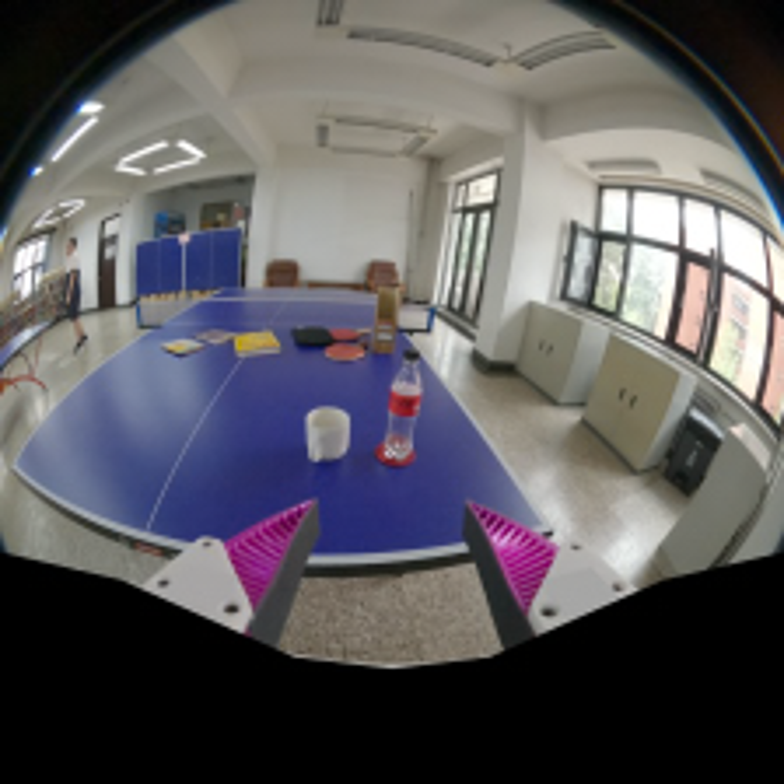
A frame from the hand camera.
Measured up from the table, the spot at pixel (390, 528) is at 0.0 cm.
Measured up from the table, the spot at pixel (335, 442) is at 5.4 cm.
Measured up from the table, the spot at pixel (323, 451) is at 3.4 cm.
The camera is 41.8 cm above the table.
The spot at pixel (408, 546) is 0.0 cm above the table.
